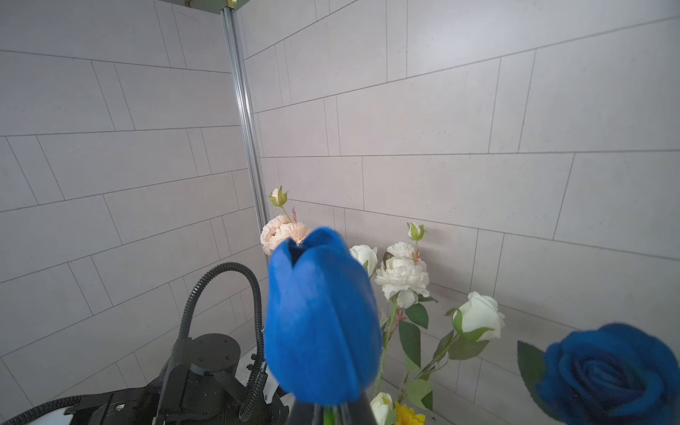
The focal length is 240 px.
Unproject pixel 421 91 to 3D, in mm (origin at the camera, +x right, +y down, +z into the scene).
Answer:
(154, -206, 407)

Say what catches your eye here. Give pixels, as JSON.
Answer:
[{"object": "blue rose", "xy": [606, 375]}]

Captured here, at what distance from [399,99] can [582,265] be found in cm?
36.9

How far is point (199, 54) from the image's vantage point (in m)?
0.627

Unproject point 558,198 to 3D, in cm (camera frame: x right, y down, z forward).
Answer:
(32.5, -3.1, 34.0)

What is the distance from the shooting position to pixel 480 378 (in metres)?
0.498

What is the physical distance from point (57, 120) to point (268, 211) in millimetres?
503

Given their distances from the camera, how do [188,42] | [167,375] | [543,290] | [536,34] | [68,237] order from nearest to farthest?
[167,375] < [536,34] < [543,290] < [68,237] < [188,42]

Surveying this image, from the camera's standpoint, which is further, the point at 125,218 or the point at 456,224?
the point at 125,218

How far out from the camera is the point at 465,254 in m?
0.444

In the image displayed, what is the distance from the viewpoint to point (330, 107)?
0.531 metres

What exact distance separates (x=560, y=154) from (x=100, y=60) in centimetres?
85.2

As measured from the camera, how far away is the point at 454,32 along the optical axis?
0.355m

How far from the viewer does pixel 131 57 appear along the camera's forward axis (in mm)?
537

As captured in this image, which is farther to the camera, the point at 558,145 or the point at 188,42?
the point at 188,42

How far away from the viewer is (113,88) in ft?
1.720

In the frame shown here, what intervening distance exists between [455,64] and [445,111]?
0.201 feet

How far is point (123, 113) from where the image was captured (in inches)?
21.31
